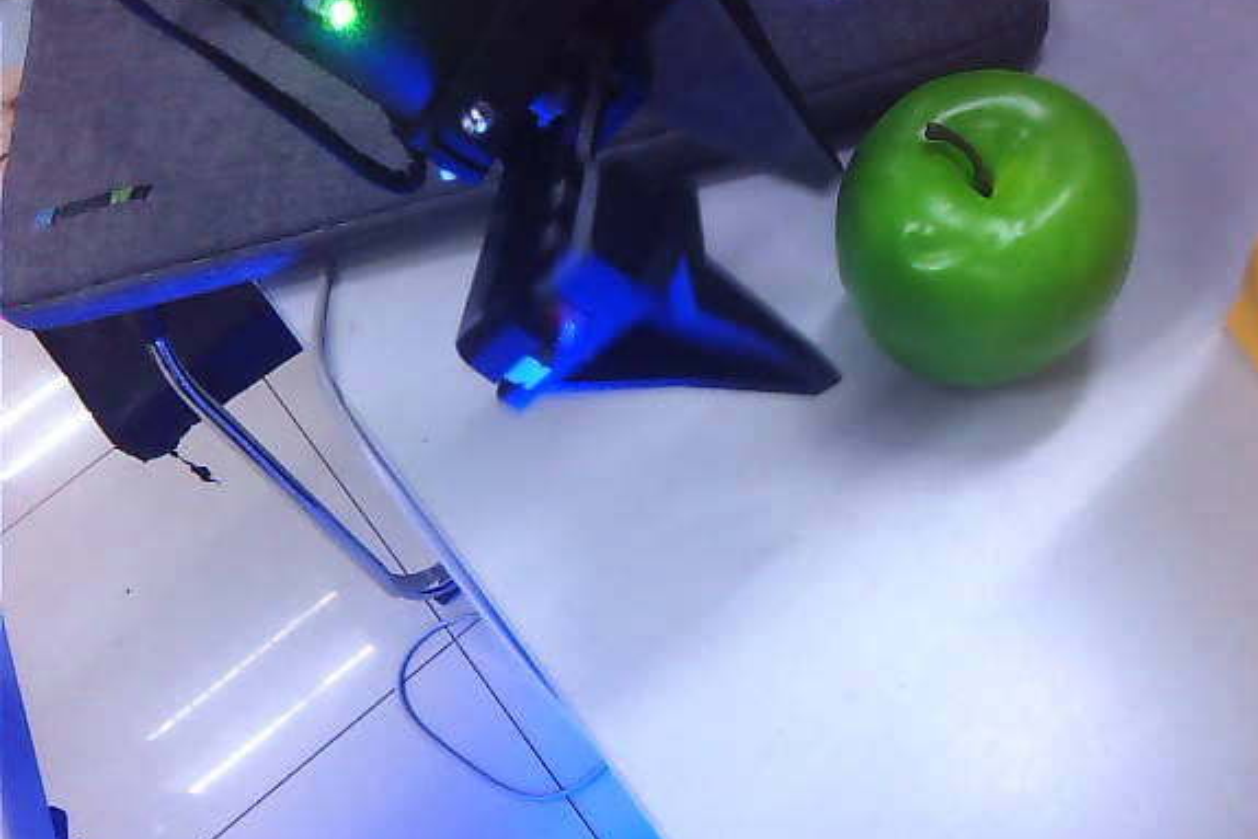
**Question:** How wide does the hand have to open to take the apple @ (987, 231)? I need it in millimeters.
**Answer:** 76

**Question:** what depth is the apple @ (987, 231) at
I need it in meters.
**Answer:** 0.248

